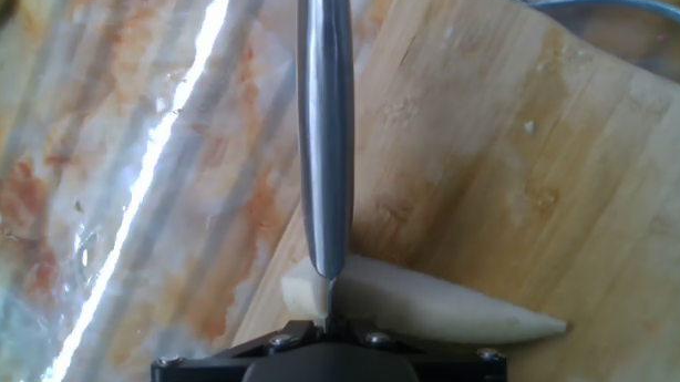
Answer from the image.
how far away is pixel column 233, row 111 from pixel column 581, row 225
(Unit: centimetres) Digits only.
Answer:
20.1
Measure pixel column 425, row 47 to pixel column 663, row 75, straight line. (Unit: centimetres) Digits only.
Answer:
11.4
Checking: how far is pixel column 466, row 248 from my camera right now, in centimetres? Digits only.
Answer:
26.1
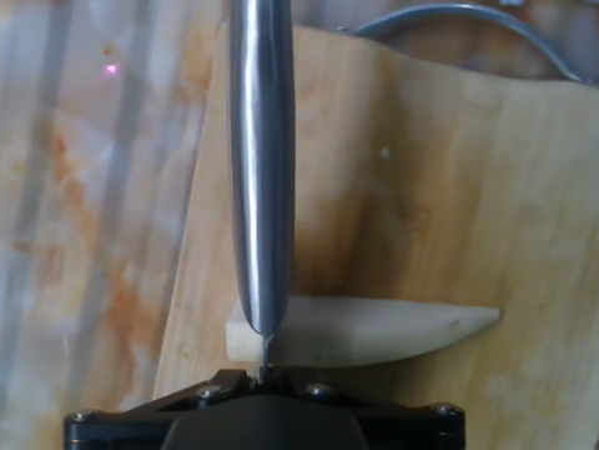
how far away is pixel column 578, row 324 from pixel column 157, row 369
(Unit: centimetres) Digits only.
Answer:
22.1
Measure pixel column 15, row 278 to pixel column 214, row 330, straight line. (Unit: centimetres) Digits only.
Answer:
10.8
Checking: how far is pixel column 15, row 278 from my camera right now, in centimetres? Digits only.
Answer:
29.0
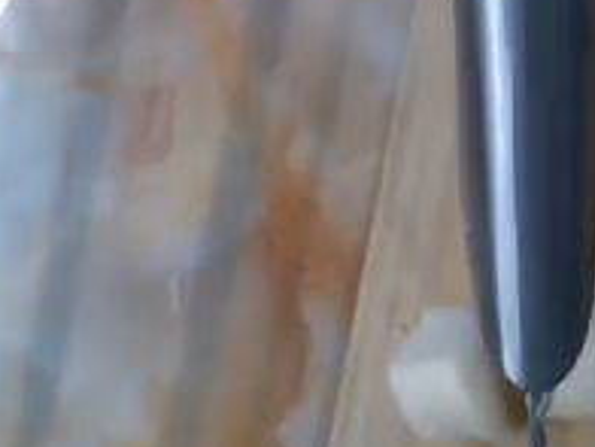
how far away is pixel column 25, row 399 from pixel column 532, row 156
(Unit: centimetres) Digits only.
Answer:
26.7
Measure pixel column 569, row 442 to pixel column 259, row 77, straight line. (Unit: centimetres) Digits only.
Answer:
11.8
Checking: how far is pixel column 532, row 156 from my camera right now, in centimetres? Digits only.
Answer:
15.1
